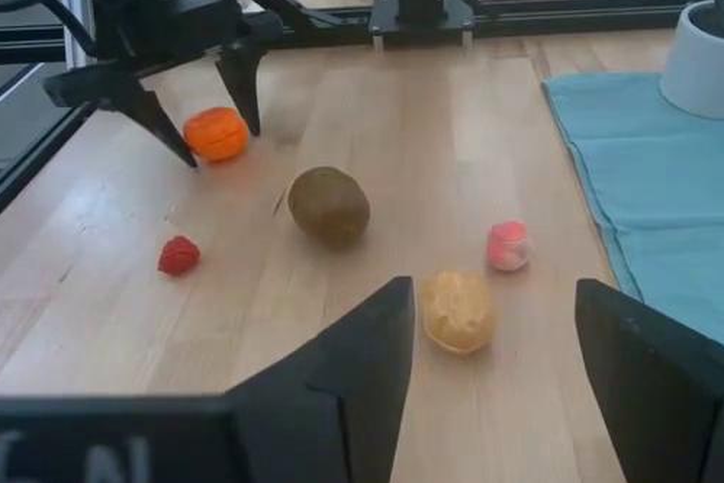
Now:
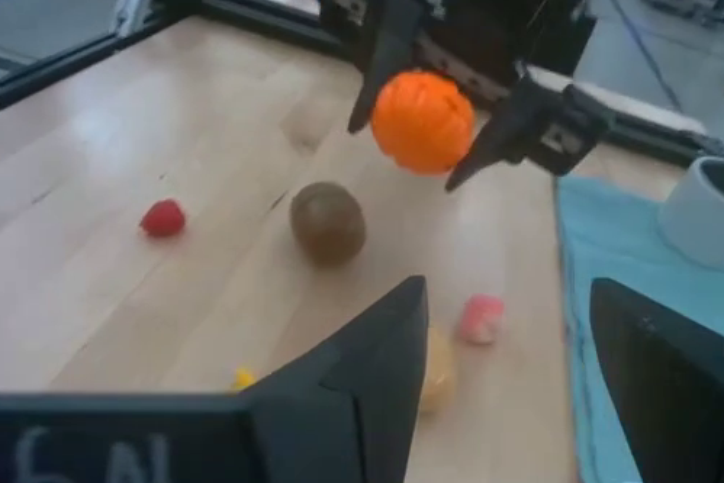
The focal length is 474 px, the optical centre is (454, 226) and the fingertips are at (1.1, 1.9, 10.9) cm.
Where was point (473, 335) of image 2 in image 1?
[503, 265]
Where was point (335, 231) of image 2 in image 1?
[337, 214]
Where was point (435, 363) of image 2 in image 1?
[471, 301]
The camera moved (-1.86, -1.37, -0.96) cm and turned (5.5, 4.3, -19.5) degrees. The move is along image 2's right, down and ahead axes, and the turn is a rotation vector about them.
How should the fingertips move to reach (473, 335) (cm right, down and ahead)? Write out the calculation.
Same point in image 1: (503, 265)
Lens distortion: small
Without the rotation = (503, 265) rotated by (-5.5, -4.3, 19.5) degrees = (445, 319)
Disparity in x = 445 - 473 = -28 px
Pixels from centre = 445 - 454 = -9 px
Depth = (focal length * move right - pixels from centre * move ahead) / disparity = (474 * (-1.86) - (-9) * (-0.96)) / (-28) = (-881.64 - 8.64) / (-28) = -890.28 / (-28) = 31.8 cm
Right of the camera = (x - centre x) * depth / focal length = (473 - 454) * 31.8 / 474 = 1.3 cm
Down from the camera = (y - centre y) * depth / focal length = (335 - 226) * 31.8 / 474 = 7.3 cm
From the fingertips = (right, down, depth) - fingertips = (1.3, 7.3, 31.8) - (1.1, 1.9, 10.9) = (0.2, 5.4, 20.9) cm
Would the fingertips close on that exact spot? no
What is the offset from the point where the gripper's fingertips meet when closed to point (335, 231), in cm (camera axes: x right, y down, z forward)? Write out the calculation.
Same point in image 1: (337, 214)
Lens distortion: small
Without the rotation = (337, 214) rotated by (-5.5, -4.3, 19.5) degrees = (303, 214)
Disparity in x = 303 - 335 = -32 px
Pixels from centre = 303 - 454 = -151 px
Depth = (focal length * move right - pixels from centre * move ahead) / disparity = (474 * (-1.86) - (-151) * (-0.96)) / (-32) = (-881.64 - 144.96) / (-32) = -1026.6 / (-32) = 32.1 cm
Right of the camera = (x - centre x) * depth / focal length = (335 - 454) * 32.1 / 474 = -8.1 cm
Down from the camera = (y - centre y) * depth / focal length = (231 - 226) * 32.1 / 474 = 0.3 cm
From the fingertips = (right, down, depth) - fingertips = (-8.1, 0.3, 32.1) - (1.1, 1.9, 10.9) = (-9.2, -1.6, 21.2) cm
Would the fingertips close on that exact spot? no
